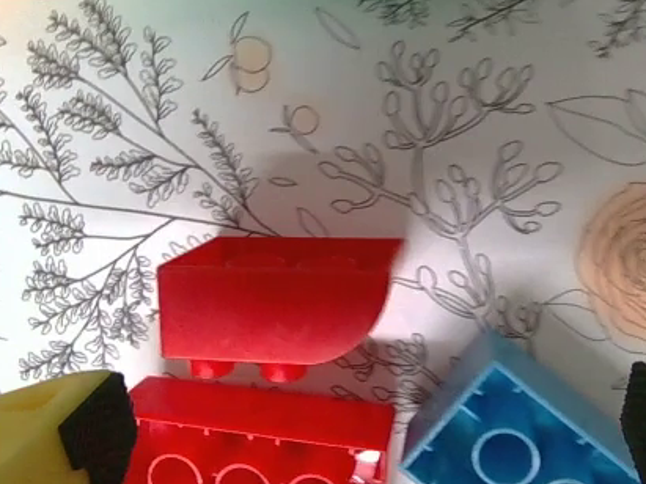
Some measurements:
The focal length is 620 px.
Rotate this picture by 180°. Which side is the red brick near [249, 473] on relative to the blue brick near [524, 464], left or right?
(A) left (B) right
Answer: (B) right
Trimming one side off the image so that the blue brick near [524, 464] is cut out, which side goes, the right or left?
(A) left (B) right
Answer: (B) right
